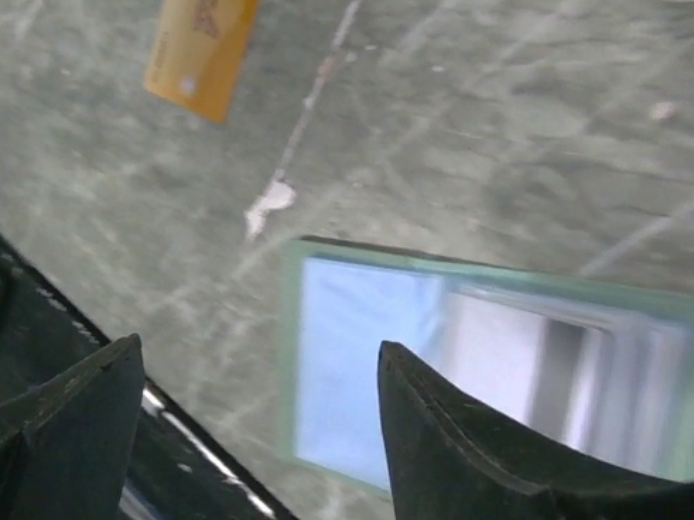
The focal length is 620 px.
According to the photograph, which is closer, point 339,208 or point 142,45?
point 339,208

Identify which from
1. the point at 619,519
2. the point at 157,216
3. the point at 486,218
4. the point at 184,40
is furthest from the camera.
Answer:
the point at 157,216

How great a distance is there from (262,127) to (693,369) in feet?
0.608

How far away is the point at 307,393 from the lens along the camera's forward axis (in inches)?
10.64

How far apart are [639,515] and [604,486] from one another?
0.019 meters

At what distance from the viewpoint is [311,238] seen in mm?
266

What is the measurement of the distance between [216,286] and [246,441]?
0.256 feet

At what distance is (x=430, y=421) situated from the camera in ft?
0.327

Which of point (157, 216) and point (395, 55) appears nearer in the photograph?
point (395, 55)

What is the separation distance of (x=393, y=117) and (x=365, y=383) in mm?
107

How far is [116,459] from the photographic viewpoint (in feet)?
0.402

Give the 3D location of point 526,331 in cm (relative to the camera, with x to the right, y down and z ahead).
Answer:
(5.9, 2.4, 21.0)

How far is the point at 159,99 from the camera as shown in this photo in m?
0.295

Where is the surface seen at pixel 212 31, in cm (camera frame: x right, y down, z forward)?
(-6.1, -10.4, 27.6)

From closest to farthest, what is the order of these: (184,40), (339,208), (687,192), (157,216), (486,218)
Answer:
(687,192)
(486,218)
(339,208)
(184,40)
(157,216)

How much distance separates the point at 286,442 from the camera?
11.20 inches

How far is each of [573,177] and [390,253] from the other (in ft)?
0.229

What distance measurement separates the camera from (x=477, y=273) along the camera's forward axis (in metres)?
0.231

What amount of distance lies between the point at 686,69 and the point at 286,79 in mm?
144

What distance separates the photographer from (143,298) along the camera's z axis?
0.318m

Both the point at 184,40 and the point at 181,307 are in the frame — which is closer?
the point at 184,40

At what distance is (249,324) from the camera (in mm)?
287

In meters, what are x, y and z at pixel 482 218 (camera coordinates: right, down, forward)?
(0.049, -0.015, 0.231)
